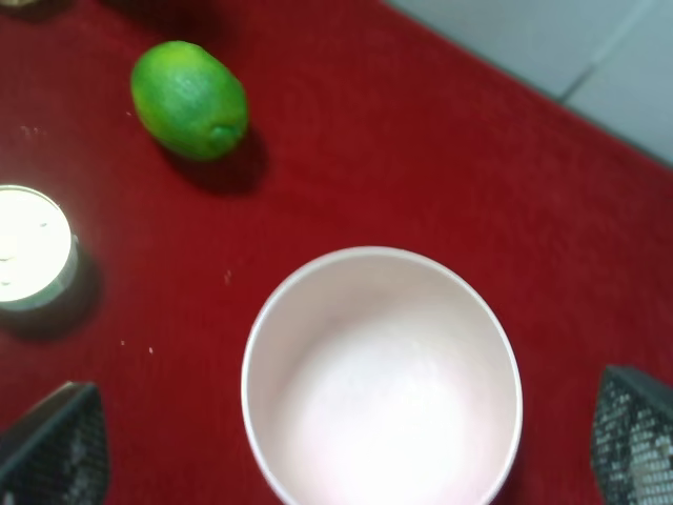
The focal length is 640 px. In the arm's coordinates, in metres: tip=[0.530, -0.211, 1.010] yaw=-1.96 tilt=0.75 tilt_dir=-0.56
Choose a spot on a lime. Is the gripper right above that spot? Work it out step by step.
Lime: at (190, 102)
Where the gripper would land: (265, 457)
Gap right in the image ≈ -0.048 m
Gap up in the image ≈ 0.200 m
Image right, in the arm's axes = (cos(yaw), sin(yaw)) = (cos(-1.96), sin(-1.96)) = (-0.379, -0.925)
Image up, in the arm's axes = (-sin(yaw), cos(yaw)) = (0.925, -0.379)
Move = gap right × image right + gap up × image up = -0.048 × (-0.379, -0.925) + 0.200 × (0.925, -0.379) = (0.203, -0.031) m
New position = tip + move = (0.530, -0.211) + (0.203, -0.031) = (0.733, -0.242) m
Length of the move = √(0.203² + (-0.031)²) = 0.205 m
Lined up (within 0.02 m)? 0.205 ≥ 0.02, so no
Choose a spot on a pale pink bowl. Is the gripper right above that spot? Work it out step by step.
Pale pink bowl: at (382, 399)
Where the gripper would land: (265, 457)
Gap right in the image ≈ 0.075 m
Gap up in the image ≈ 0.036 m
Image right, in the arm's axes = (cos(yaw), sin(yaw)) = (cos(-1.96), sin(-1.96)) = (-0.379, -0.925)
Image up, in the arm's axes = (-sin(yaw), cos(yaw)) = (0.925, -0.379)
Move = gap right × image right + gap up × image up = 0.075 × (-0.379, -0.925) + 0.036 × (0.925, -0.379) = (0.005, -0.083) m
New position = tip + move = (0.530, -0.211) + (0.005, -0.083) = (0.535, -0.294) m
Length of the move = √(0.005² + (-0.083)²) = 0.083 m
Lined up (within 0.02 m)? 0.083 ≥ 0.02, so no
